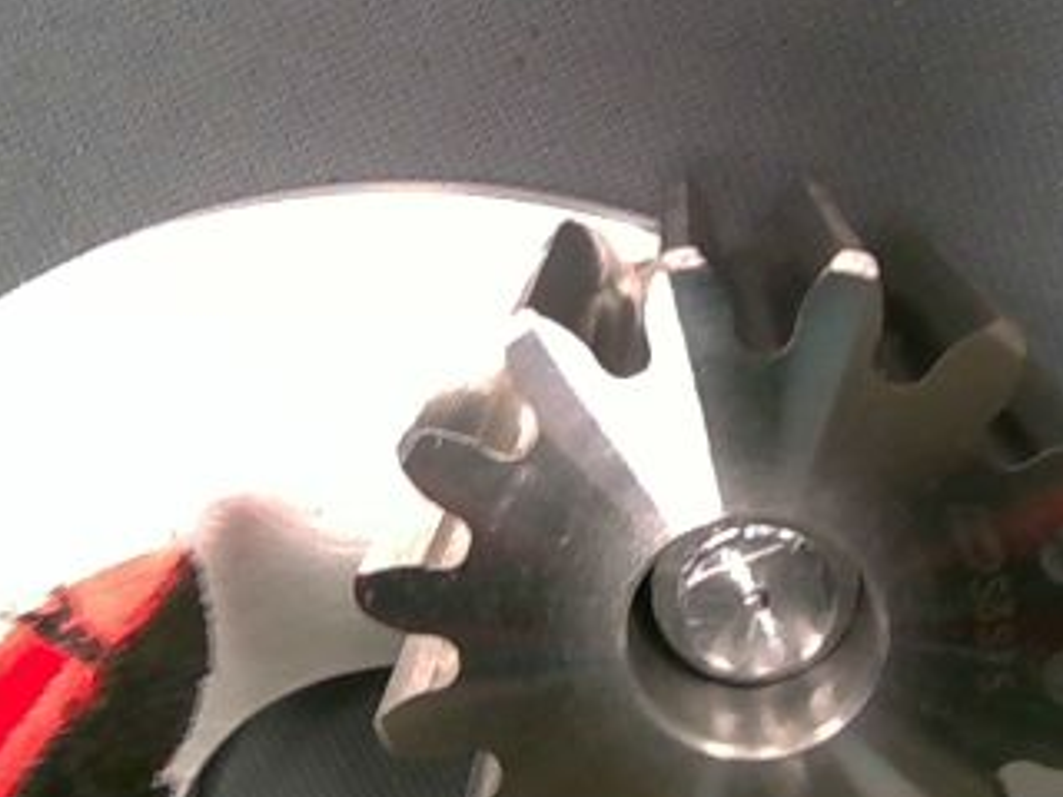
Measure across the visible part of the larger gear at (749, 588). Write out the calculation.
Actual size ≈ 4.2 cm
Endpoints: (485, 388), (1001, 779)
Size in the image = √((1001 − 485)² + (779 − 388)²) = 647 px
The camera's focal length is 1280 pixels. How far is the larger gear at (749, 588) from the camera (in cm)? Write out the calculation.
Distance from the camera = focal length × actual size ÷ size in the image = 1280 × 4.2 ÷ 647 = 8.3 cm
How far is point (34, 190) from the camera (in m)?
0.11
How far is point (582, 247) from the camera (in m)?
0.09
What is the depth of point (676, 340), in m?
0.07
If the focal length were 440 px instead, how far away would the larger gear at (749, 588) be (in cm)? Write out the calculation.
Distance from the camera = focal length × actual size ÷ size in the image = 440 × 4.2 ÷ 647 = 2.9 cm
